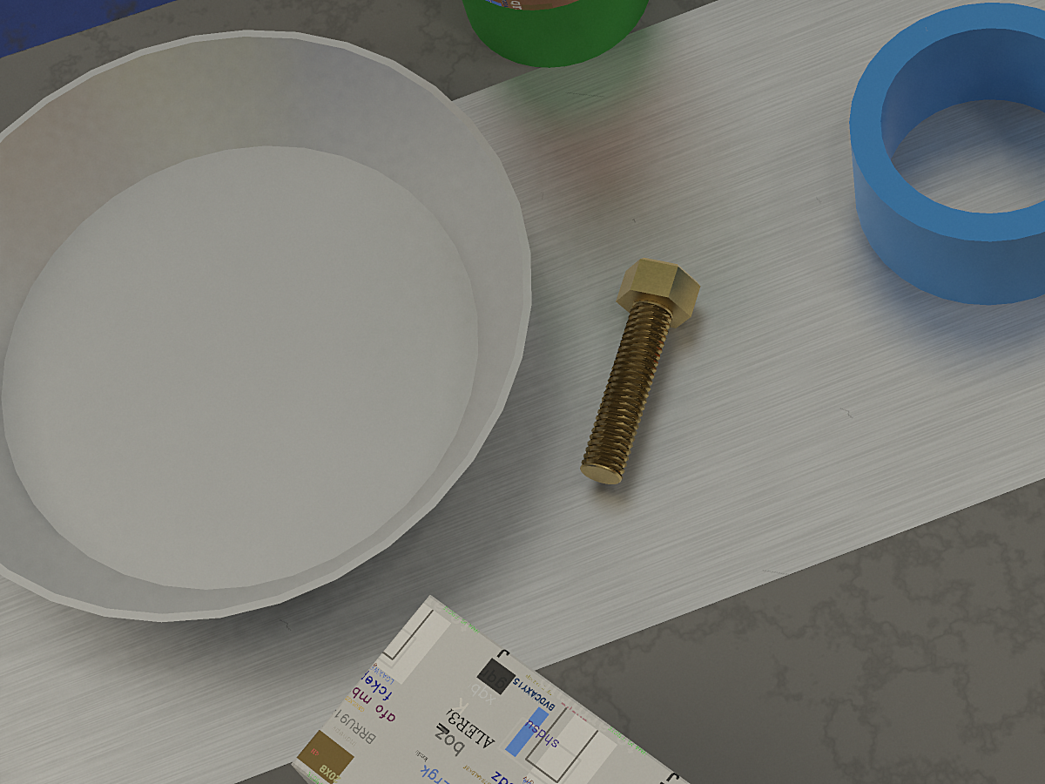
point-to-point distance the bolt near (x=637, y=361)–the pan near (x=244, y=321) - 15.7 cm
the bolt near (x=637, y=361) camera depth - 84.8 cm
distance camera to the pan near (x=244, y=321) - 90.0 cm
depth at pixel (x=925, y=761) - 78.9 cm
d(pixel (x=925, y=761), pixel (x=369, y=433)) - 23.4 cm
camera range to pixel (x=369, y=433) - 87.0 cm
true distance pixel (x=194, y=487) to pixel (x=1038, y=76) - 34.5 cm
pixel (x=194, y=487) camera depth - 87.3 cm
